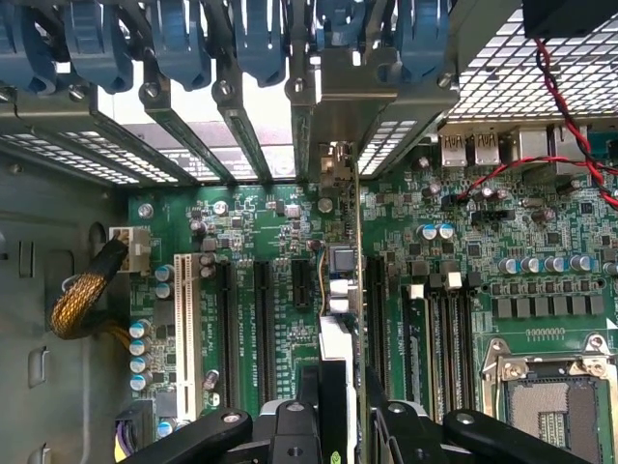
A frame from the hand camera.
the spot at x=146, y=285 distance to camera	21.0 cm
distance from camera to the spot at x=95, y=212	19.2 cm
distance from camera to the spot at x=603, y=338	21.1 cm
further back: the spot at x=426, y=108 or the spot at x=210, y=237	the spot at x=210, y=237
